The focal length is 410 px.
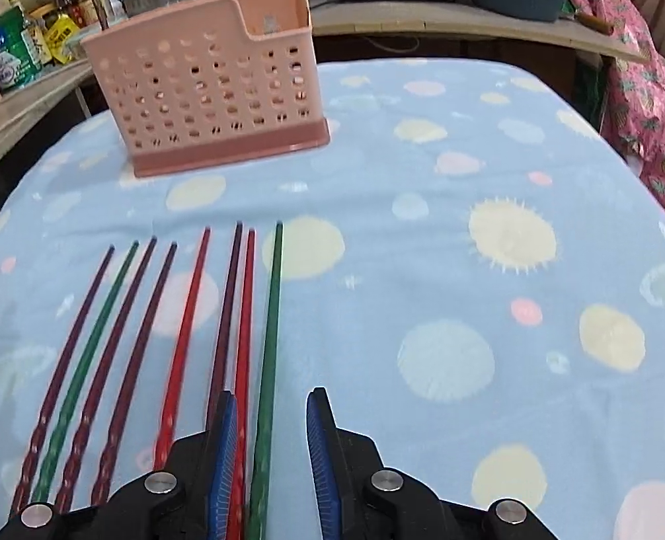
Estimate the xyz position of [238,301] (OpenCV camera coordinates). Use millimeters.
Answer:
(-54, 18, 234)

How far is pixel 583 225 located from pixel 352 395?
0.206 meters

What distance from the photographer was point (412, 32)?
0.596 m

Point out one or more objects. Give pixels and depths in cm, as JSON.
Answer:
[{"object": "pink holder", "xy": [211, 78], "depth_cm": 29.0}, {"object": "chopsticks", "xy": [179, 361], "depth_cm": 20.5}, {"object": "red chopstick", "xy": [246, 362], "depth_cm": 20.2}, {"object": "table", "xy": [566, 230], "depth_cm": 25.2}, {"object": "green chopstick", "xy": [269, 388], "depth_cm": 19.2}]

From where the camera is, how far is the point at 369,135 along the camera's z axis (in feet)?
1.160

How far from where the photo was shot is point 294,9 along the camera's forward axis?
30.7 cm

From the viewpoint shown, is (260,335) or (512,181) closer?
(260,335)

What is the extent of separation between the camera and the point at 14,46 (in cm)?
58.0

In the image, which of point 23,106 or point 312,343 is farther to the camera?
point 23,106

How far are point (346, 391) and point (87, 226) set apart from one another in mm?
265

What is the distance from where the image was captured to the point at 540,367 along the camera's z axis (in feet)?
0.612

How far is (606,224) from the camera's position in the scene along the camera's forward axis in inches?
10.01

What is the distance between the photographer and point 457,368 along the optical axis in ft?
0.630

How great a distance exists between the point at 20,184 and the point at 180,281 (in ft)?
1.140

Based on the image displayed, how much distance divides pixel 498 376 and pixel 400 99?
1.050 ft

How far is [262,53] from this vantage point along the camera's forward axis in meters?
0.283

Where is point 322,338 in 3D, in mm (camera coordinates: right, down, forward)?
(-5, 36, 211)

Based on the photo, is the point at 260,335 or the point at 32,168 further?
the point at 32,168
